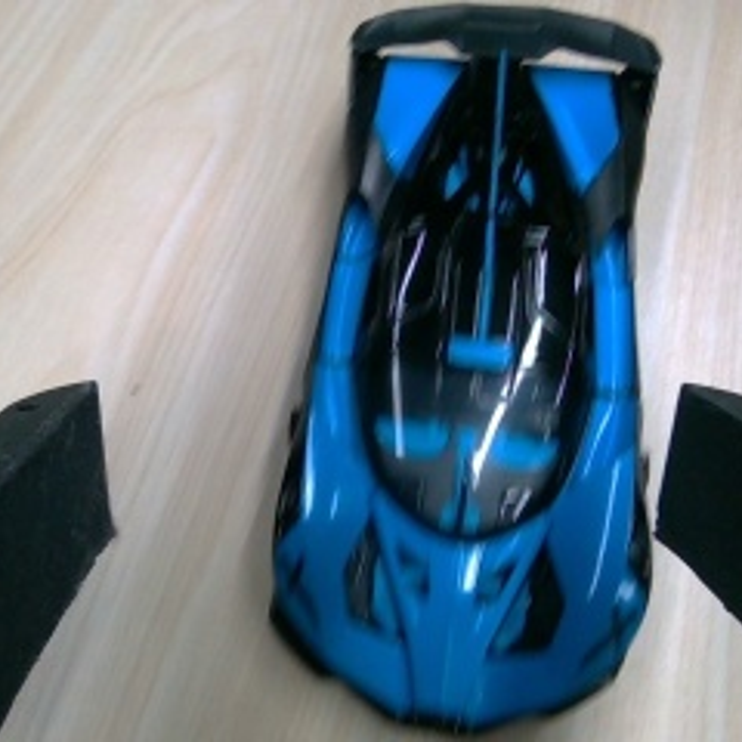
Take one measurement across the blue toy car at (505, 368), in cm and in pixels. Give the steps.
Real size ≈ 6.2 cm
Endpoints: (310, 365), (635, 370)
Size in the image = √((635 − 310)² + (370 − 365)²) = 325 px
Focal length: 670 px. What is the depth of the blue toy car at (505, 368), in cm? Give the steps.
Distance = focal length × real size ÷ size in the image = 670 × 6.2 ÷ 325 = 12.8 cm
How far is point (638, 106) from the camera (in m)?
0.148
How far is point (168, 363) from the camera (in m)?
0.161
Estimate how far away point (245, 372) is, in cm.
15.9
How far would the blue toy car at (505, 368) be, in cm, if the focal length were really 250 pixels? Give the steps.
Distance = focal length × real size ÷ size in the image = 250 × 6.2 ÷ 325 = 4.8 cm
